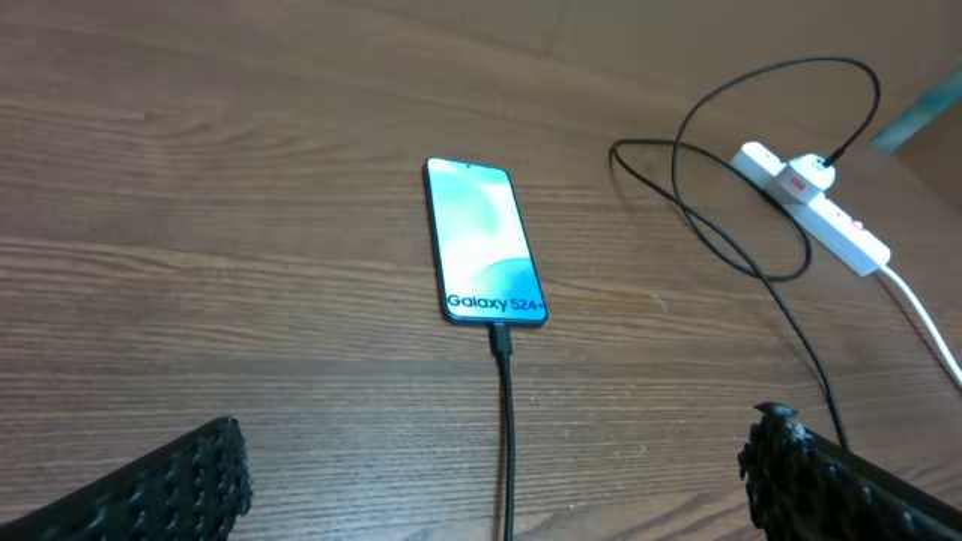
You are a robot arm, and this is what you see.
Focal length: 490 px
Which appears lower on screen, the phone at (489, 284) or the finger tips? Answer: the finger tips
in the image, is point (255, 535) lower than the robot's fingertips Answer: yes
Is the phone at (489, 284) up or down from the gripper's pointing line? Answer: down
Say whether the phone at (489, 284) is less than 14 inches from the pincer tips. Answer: yes
